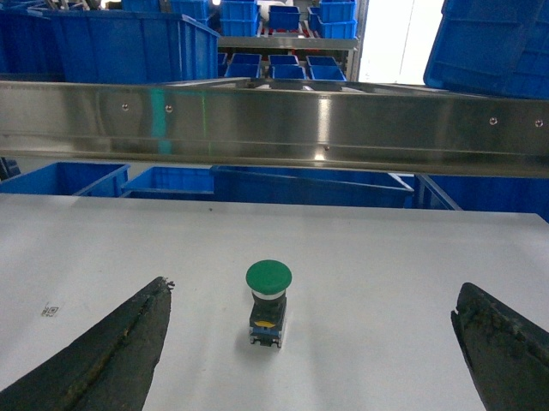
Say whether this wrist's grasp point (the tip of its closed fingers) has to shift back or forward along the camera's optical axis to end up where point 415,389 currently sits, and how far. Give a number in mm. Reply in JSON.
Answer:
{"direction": "forward", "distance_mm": 180}

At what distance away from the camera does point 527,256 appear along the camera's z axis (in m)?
0.446

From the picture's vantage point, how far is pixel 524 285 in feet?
1.308

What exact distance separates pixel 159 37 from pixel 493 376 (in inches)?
38.73

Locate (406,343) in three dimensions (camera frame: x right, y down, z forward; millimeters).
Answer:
(117, 122, 319)

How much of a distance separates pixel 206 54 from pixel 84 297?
0.959 meters

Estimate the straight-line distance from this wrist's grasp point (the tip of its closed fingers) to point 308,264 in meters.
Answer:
0.317

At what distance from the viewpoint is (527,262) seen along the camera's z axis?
1.428 ft

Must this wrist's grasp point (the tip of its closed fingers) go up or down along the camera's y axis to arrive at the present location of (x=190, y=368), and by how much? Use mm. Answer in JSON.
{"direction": "down", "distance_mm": 109}

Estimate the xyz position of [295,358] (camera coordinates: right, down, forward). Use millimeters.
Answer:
(13, 128, 301)

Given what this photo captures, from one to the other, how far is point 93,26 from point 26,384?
1029mm

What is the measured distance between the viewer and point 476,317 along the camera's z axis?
89 millimetres

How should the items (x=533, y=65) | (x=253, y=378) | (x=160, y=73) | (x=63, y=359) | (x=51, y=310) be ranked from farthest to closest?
(x=160, y=73)
(x=533, y=65)
(x=51, y=310)
(x=253, y=378)
(x=63, y=359)

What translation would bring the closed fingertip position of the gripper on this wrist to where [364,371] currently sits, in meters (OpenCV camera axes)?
(0.063, 0.113, 0.192)

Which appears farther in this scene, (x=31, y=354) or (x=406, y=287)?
(x=406, y=287)

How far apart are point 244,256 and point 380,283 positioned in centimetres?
16.2

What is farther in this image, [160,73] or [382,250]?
[160,73]

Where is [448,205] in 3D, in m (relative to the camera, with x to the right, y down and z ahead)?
(0.380, -0.016, 0.776)

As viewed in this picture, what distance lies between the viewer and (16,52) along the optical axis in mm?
858

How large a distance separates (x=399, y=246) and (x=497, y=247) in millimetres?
136

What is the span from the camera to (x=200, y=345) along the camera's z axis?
309mm

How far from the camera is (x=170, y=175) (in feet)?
5.013

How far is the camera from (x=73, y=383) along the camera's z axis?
6.2 centimetres

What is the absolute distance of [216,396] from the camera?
10.65 inches

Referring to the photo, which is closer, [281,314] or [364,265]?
[281,314]

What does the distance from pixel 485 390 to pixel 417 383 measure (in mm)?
232

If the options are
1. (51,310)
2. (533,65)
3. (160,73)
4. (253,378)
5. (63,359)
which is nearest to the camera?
(63,359)
